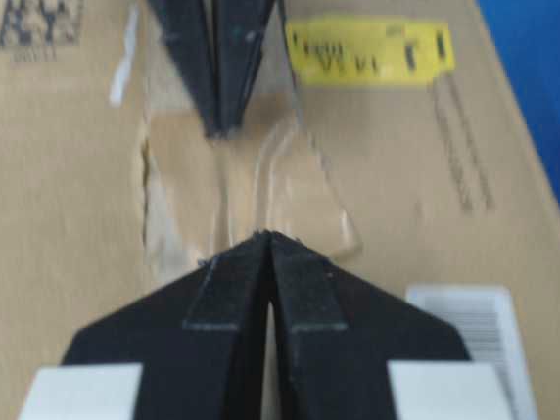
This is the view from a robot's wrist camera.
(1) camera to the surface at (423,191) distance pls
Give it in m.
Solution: 0.201
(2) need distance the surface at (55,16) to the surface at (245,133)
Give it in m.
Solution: 0.093
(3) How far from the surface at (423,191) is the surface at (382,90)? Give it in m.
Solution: 0.044
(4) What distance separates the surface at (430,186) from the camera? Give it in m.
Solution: 0.202
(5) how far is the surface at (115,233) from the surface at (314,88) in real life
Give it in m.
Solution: 0.085
